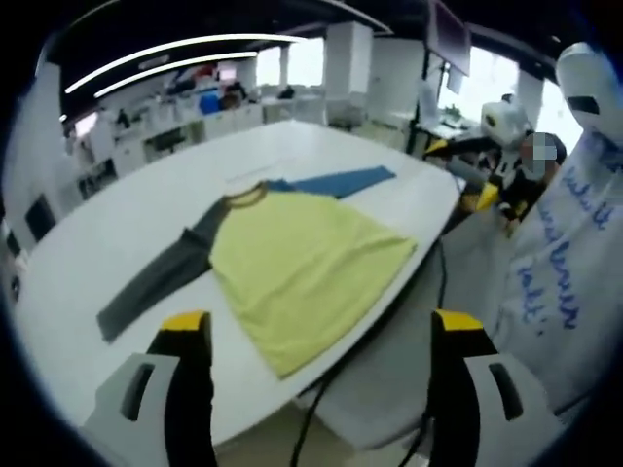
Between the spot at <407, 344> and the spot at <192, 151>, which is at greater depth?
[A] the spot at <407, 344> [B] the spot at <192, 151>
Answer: B
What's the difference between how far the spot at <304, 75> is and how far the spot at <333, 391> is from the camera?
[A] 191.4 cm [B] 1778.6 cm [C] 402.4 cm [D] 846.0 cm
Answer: C
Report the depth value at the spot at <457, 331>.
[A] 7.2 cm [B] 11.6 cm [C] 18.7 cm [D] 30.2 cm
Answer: A
